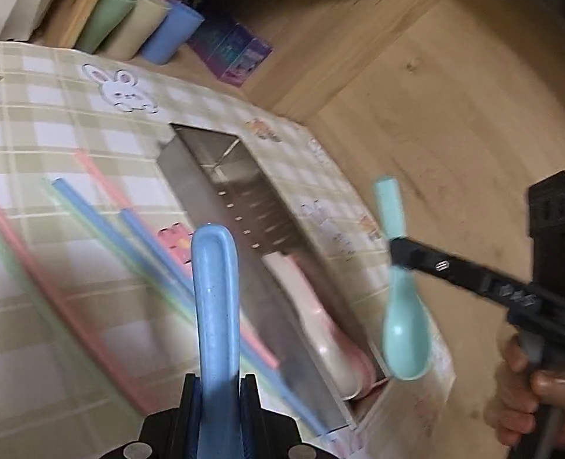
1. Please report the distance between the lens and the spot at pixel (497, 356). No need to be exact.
0.56 meters
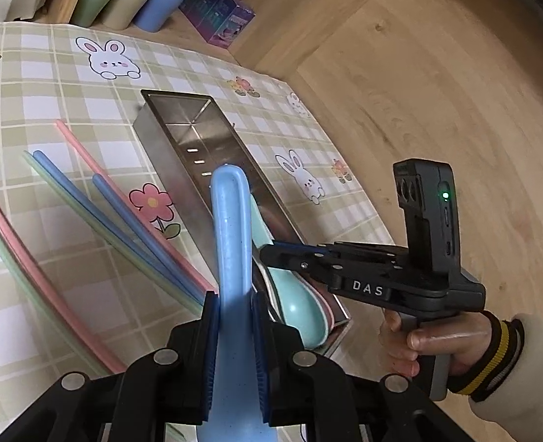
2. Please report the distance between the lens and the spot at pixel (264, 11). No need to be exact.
0.55 meters
